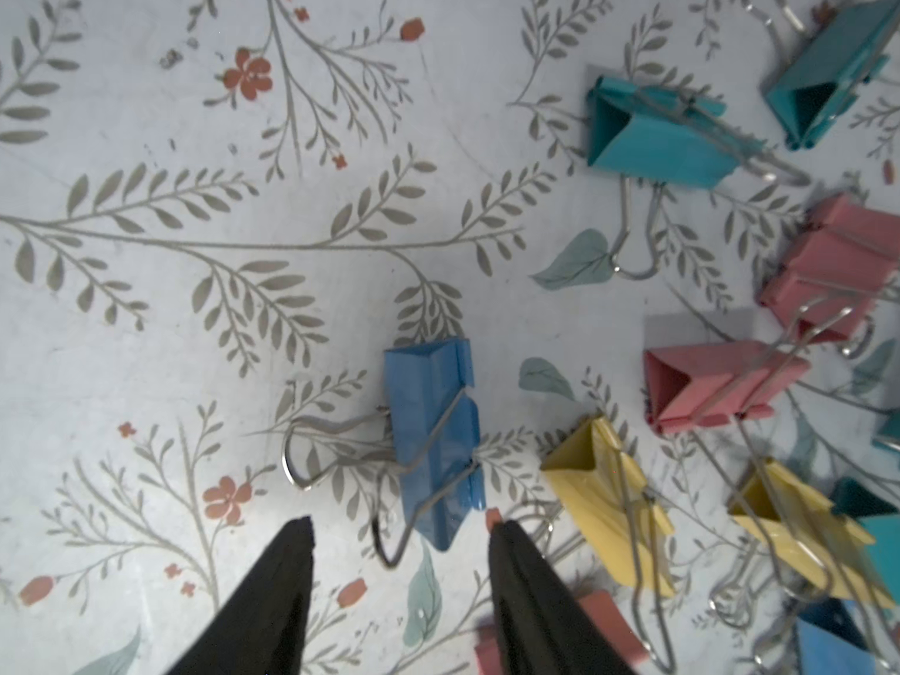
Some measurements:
Sweeping your eyes across from the left edge, would the pink clip at x=691, y=372 be seen before or after the midpoint?
Answer:
after
Which vertical edge of the frame is the closest one to the blue binder clip at x=660, y=135, right or left?
Answer:
right
